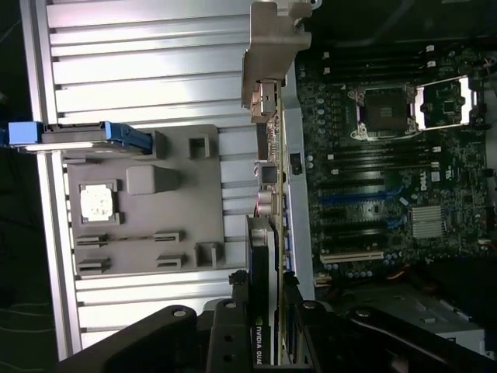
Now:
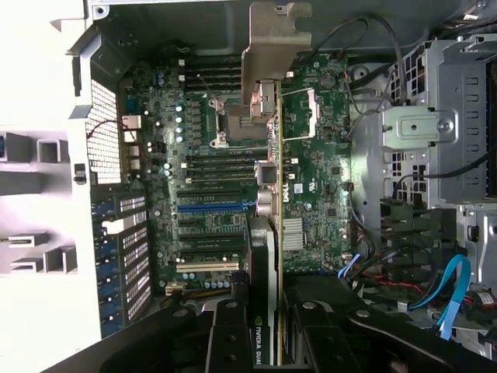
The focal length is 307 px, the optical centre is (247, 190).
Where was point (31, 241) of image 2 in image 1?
[175, 238]
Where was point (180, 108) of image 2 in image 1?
[322, 100]
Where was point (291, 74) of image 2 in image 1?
[434, 63]
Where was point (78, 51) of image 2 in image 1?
hidden
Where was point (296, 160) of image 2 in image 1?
[438, 148]
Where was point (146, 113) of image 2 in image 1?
hidden
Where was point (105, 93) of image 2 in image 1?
hidden
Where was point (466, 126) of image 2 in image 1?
out of view
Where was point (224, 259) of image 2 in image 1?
[366, 248]
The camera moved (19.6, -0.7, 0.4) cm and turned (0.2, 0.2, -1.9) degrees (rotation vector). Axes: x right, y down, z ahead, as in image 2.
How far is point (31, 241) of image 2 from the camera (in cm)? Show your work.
In image 1: (175, 238)
Lens distortion: small
Without the rotation = (175, 238) rotated by (-0.2, -0.2, 1.9) degrees = (172, 237)
Disparity in x = 172 - 31 = 141 px
Pixels from centre = 172 - 247 = -75 px
Depth = (focal length * move right - pixels from centre * move ahead) / disparity = (307 * 19.6 - (-75) * 0.4) / 141 = (6017.2 - (-30)) / 141 = 6047.2 / 141 = 42.9 cm
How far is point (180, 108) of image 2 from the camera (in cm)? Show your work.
In image 1: (322, 100)
Lens distortion: small
Without the rotation = (322, 100) rotated by (-0.2, -0.2, 1.9) degrees = (324, 104)
Disparity in x = 324 - 180 = 144 px
Pixels from centre = 324 - 247 = 77 px
Depth = (focal length * move right - pixels from centre * move ahead) / disparity = (307 * 19.6 - 77 * 0.4) / 144 = (6017.2 - 30.8) / 144 = 5986.4 / 144 = 41.6 cm
